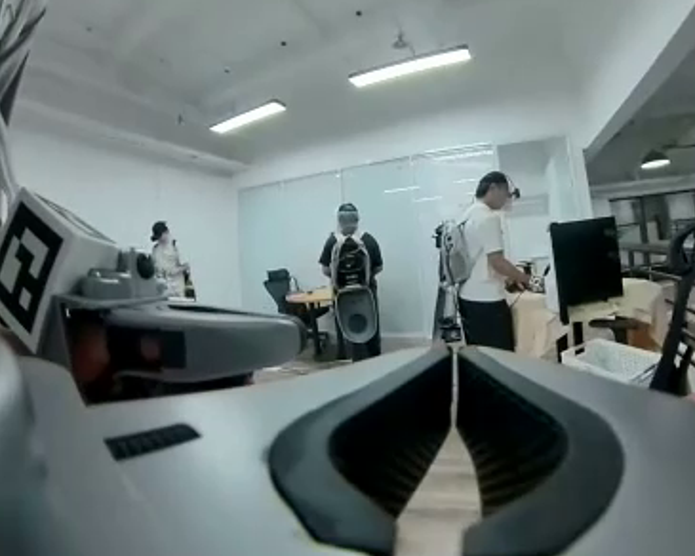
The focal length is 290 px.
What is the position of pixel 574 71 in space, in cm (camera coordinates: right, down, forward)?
(252.9, -240.8, 206.0)

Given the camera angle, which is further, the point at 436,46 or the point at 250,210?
the point at 250,210

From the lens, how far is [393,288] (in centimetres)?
392.5

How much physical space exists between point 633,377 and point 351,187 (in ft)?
12.77

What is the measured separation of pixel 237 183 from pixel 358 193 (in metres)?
2.58

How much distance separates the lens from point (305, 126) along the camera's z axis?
13.972 feet

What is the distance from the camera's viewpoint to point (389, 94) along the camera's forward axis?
344.9cm

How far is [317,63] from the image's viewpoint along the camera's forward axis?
337.7 centimetres

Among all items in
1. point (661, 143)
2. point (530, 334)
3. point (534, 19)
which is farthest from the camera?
point (661, 143)

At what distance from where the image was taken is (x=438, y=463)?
151.4cm

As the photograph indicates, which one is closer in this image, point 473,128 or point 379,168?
point 473,128

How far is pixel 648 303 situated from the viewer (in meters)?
0.97

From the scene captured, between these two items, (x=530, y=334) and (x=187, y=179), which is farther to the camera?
(x=187, y=179)

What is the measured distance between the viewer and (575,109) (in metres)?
2.24

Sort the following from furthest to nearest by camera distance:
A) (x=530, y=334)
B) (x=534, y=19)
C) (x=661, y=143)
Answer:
(x=661, y=143) → (x=534, y=19) → (x=530, y=334)

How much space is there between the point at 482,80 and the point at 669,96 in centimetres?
329.1

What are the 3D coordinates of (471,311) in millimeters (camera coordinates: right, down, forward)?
(740, 230, 1681)

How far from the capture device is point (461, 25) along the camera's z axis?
2292 mm

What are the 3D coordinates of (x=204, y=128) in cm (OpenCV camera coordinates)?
(-252.5, -229.0, 448.5)

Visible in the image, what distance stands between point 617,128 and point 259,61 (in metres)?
4.56

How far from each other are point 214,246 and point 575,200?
5583mm

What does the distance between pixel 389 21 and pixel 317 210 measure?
278.2 cm

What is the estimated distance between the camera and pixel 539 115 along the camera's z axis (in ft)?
8.21
